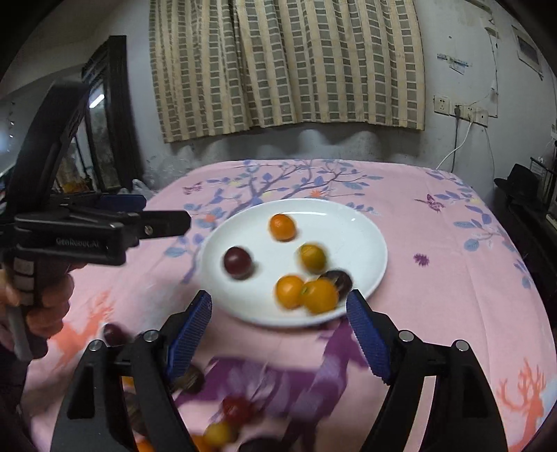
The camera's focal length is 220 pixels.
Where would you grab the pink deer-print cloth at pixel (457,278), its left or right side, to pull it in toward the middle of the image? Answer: left
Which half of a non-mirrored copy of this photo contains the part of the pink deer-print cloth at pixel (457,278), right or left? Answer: right
